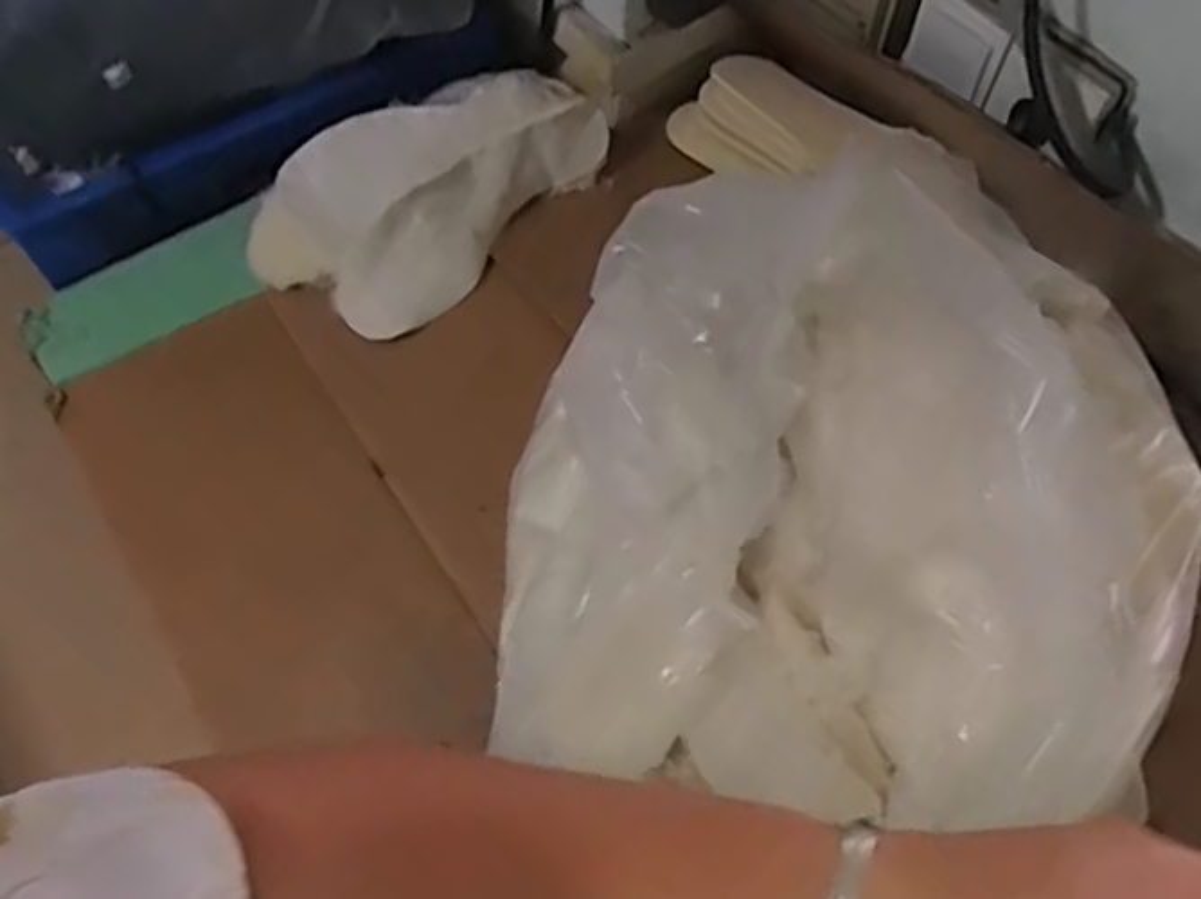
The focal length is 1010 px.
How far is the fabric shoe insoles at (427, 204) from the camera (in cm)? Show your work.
Opposite edges: (280, 290), (523, 69)
Real size ~ 28.3 cm
Size in pixels = sqrt((523 - 280)**2 + (290 - 69)**2) = 328 px
Distance from the camera = focal length * real size / size in pixels = 1010 * 28.3 / 328 = 87.1 cm
